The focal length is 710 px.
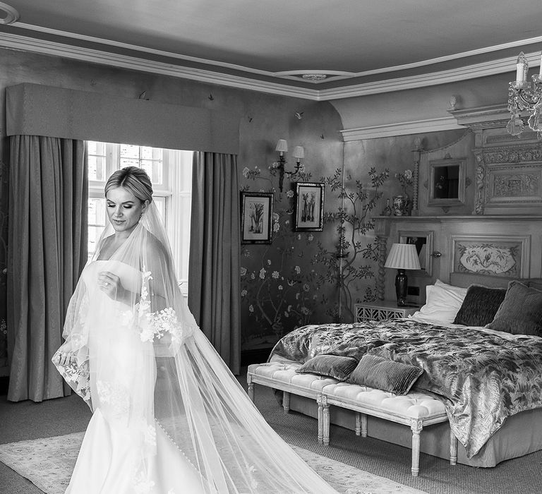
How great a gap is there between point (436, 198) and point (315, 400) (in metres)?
3.11

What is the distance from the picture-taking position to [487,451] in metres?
4.49

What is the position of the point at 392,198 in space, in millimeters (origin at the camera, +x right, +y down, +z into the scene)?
(1394, -554, 8094)

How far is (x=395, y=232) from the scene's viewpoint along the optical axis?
803 cm

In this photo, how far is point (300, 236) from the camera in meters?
8.27

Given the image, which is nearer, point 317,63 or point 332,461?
point 332,461

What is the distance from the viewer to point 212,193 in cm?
708

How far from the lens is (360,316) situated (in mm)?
7762

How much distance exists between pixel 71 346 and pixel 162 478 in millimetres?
713

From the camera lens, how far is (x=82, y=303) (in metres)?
3.19

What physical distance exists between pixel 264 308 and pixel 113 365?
4919mm

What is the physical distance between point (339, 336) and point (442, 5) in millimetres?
2557

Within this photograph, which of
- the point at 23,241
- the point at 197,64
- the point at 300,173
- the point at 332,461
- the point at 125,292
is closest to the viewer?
the point at 125,292

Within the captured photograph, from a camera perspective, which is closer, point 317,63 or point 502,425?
point 502,425

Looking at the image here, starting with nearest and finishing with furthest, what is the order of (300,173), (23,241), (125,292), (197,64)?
(125,292) < (23,241) < (197,64) < (300,173)

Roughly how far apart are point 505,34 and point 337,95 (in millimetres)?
2654

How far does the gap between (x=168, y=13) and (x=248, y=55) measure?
1.39m

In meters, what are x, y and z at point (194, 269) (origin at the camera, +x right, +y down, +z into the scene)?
(-0.76, 0.23, 7.01)

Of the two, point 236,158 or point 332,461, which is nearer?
point 332,461

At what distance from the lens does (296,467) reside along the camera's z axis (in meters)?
3.36

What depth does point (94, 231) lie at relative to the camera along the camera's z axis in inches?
264

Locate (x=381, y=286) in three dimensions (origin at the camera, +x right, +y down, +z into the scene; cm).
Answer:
(129, 46, 824)

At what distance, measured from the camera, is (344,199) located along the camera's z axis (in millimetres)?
8586
